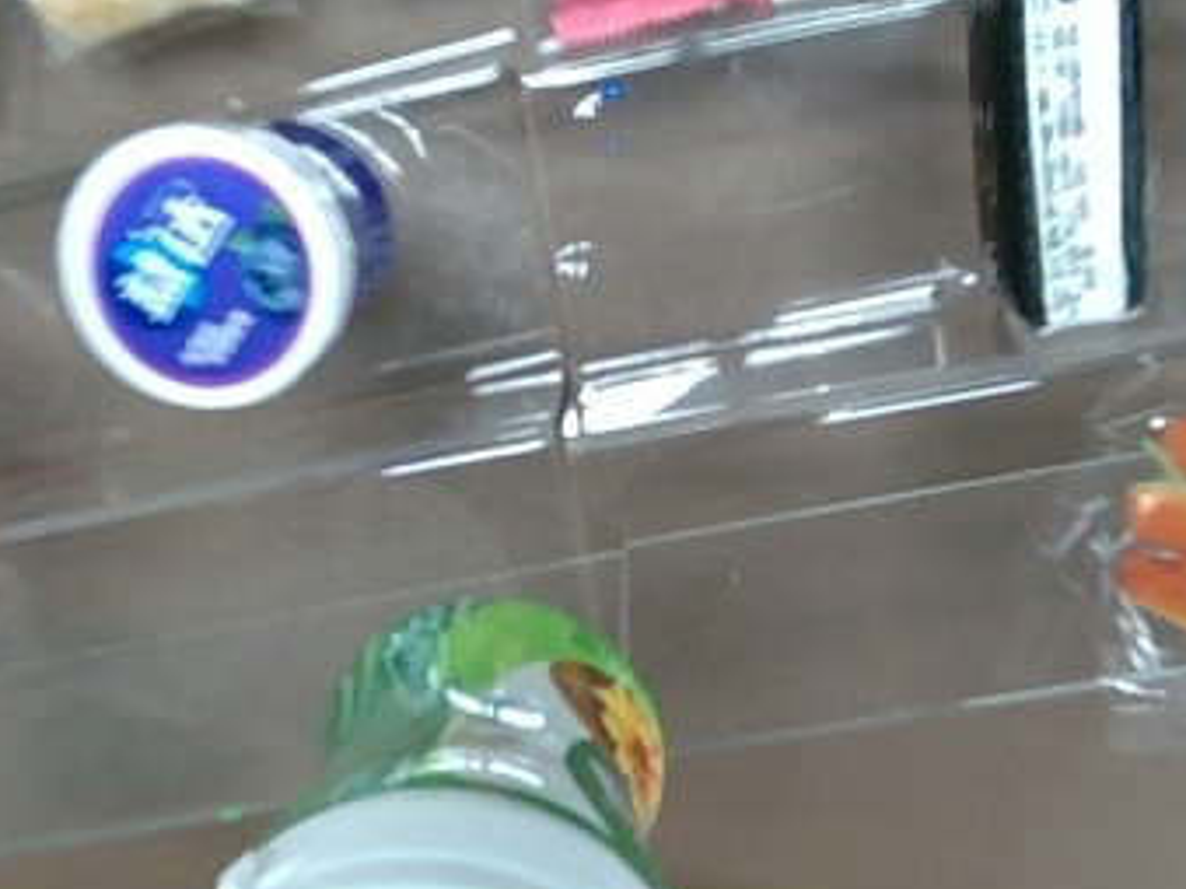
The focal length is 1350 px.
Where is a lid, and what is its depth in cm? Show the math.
Position in the image: (208, 253)
Edge pixels: (61, 266), (355, 266)
Apparent span = 355 - 61 = 294 px
True span ≈ 5.8 cm
Distance from the camera = focal length · true span / apparent span = 1350 · 5.8 / 294 = 26.6 cm
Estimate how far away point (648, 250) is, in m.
0.417
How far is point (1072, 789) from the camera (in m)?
0.464
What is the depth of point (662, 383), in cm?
42.7
